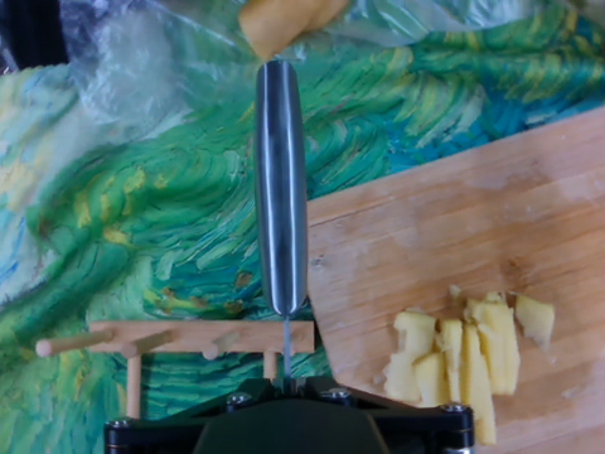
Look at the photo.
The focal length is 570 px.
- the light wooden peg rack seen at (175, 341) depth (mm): 382
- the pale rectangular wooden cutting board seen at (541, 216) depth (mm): 386
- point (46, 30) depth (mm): 403
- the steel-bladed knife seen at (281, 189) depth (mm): 169
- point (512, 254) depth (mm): 384
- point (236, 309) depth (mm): 396
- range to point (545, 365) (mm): 381
